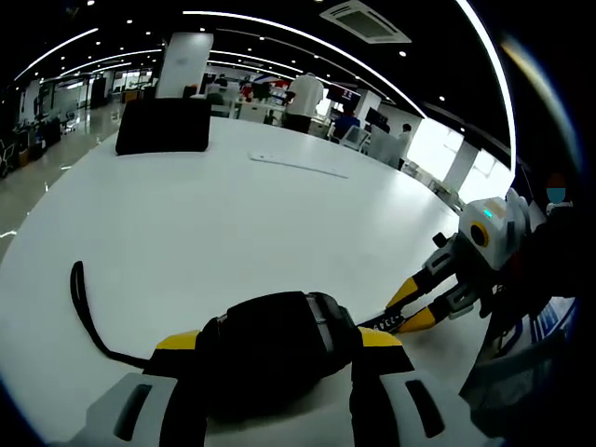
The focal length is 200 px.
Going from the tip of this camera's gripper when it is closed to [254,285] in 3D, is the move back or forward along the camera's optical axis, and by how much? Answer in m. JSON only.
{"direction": "forward", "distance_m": 0.068}

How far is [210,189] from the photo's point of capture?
28.7 cm

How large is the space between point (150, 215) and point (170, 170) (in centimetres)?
13.2

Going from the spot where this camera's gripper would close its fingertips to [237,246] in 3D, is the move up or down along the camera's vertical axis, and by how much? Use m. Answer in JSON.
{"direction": "up", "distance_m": 0.046}

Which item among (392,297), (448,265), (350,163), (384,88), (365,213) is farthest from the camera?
(384,88)

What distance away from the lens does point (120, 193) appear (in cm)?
21.3

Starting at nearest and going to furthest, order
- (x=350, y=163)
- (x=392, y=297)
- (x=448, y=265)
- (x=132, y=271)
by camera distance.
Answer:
(x=132, y=271) → (x=448, y=265) → (x=392, y=297) → (x=350, y=163)

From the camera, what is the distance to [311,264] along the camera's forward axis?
9.05 inches

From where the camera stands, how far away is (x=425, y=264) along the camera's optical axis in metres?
0.198

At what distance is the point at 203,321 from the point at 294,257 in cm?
12.6

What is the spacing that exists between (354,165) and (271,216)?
603 millimetres

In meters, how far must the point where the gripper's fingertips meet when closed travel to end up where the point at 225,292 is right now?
0.078

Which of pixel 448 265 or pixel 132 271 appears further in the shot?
pixel 448 265

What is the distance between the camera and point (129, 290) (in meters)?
0.131

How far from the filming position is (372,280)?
240 millimetres

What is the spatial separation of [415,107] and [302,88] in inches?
172.28

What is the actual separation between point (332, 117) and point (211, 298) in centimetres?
414.0

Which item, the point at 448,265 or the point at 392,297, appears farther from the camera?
the point at 392,297

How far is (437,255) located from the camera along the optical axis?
19.2 cm

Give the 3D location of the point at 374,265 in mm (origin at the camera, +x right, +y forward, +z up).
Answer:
(129, 265, -45)

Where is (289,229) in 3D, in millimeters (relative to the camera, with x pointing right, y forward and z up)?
(4, 269, 7)

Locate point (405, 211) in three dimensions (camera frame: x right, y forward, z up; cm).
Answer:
(36.6, 52.3, 7.0)

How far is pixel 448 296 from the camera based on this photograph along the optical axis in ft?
0.510

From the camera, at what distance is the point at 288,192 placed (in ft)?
1.155

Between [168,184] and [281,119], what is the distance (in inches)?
130.93

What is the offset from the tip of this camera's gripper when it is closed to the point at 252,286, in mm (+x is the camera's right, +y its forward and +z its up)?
(-35, 67, 9)

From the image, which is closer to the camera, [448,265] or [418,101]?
[448,265]
